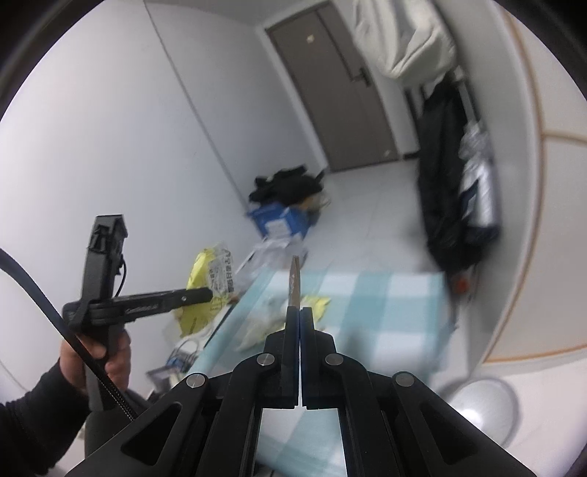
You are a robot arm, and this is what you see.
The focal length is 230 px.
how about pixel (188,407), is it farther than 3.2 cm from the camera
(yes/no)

Yes.

